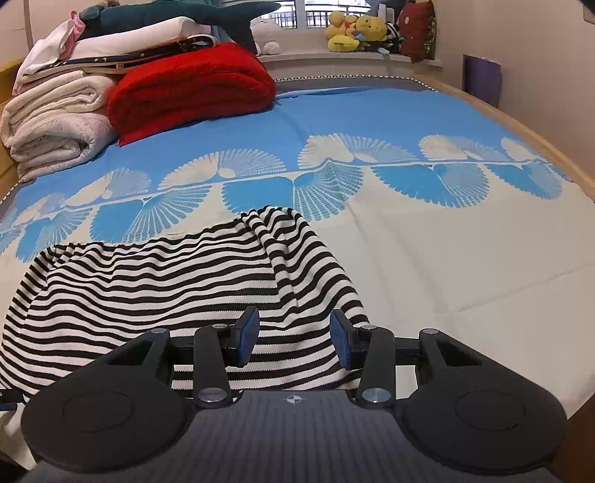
- How much farther away does the bed at 446,260 sit than the striped garment at 178,289?
- 0.064 metres
- For this image, determine the depth of the spot at 166,433.
- 0.041 metres
- Is the spot at 443,72 further back in the scene than the spot at 301,188?
- yes
- Can you estimate how far the striped garment at 178,289 is from the bed at 446,260?
- 0.332 metres
- Determine the distance from the spot at 464,58 to the spot at 523,302.
- 1.356 metres
- Would you say the spot at 523,302 lies more than 0.5 metres from where the camera is?
- no
- What's the z-distance of the spot at 464,58 from the camera?
- 0.956 metres
